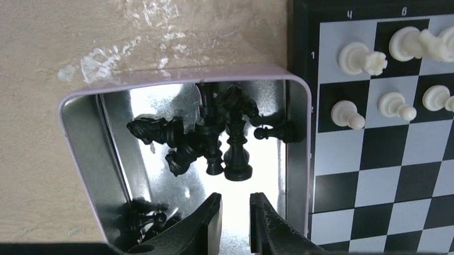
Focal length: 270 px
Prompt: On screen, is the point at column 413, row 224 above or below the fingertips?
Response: below

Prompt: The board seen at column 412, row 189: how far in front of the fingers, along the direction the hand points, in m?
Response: 0.033 m

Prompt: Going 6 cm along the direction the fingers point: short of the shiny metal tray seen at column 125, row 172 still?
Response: no

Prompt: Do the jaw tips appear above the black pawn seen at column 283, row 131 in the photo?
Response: no

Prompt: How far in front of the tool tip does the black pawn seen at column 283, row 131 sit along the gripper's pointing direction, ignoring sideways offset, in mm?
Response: 42 mm

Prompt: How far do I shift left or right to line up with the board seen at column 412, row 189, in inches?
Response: right 5.0 in

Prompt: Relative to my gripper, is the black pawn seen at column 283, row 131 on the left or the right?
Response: right

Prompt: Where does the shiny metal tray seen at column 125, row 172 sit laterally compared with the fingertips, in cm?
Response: left 7.9 cm

